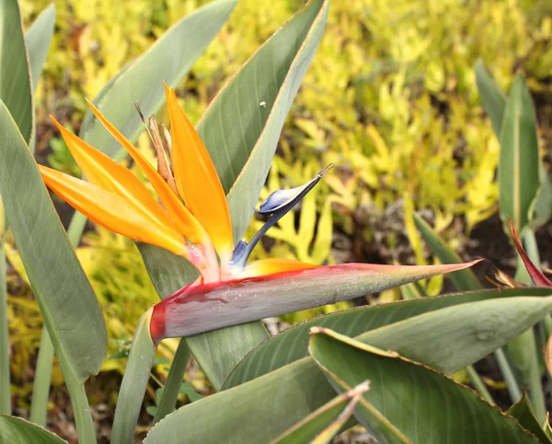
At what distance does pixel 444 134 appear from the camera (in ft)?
5.79

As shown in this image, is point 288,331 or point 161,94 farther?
point 161,94

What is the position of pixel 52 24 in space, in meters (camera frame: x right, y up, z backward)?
(-0.33, 0.29, -0.90)

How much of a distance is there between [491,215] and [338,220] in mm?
437

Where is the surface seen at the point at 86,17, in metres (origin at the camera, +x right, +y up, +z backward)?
(-0.66, 0.72, -2.11)

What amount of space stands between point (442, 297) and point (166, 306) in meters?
0.21

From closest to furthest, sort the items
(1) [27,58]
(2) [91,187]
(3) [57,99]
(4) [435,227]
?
(2) [91,187] → (1) [27,58] → (4) [435,227] → (3) [57,99]

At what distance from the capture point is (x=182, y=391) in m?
0.76

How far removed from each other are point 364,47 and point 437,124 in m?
0.64

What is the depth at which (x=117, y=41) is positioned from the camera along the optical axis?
1913 millimetres

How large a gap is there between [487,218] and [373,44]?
861 mm

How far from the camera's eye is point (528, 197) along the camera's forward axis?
0.95m

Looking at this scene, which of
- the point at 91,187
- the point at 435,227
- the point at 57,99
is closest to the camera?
the point at 91,187

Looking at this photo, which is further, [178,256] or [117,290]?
[117,290]

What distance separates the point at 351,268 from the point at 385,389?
0.09m

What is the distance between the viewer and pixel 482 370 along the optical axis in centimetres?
129

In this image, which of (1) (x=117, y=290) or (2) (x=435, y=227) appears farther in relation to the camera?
(2) (x=435, y=227)

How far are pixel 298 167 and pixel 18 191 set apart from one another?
1139mm

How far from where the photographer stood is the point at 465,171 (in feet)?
5.32

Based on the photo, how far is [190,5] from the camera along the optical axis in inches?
84.4

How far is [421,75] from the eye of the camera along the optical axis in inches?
76.9

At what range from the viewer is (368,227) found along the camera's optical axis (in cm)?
148

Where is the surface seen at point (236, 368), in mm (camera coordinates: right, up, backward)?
(-31, -116, -477)
